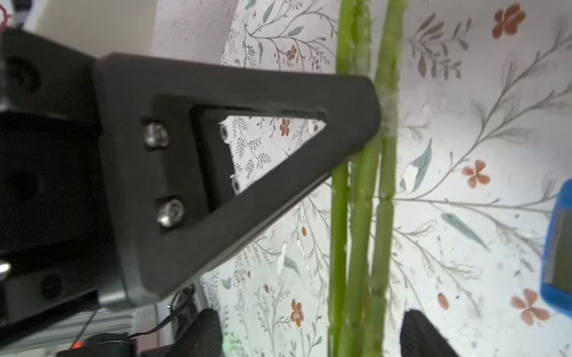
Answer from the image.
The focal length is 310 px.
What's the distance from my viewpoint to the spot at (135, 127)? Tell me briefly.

Somewhere near 3.3 inches.

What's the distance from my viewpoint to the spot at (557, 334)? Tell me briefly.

Somewhere near 5.2 inches.

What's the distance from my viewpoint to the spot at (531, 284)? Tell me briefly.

Somewhere near 5.5 inches.

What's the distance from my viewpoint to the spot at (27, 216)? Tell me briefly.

Somewhere near 2.9 inches.

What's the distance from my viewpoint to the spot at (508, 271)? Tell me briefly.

Somewhere near 5.8 inches.

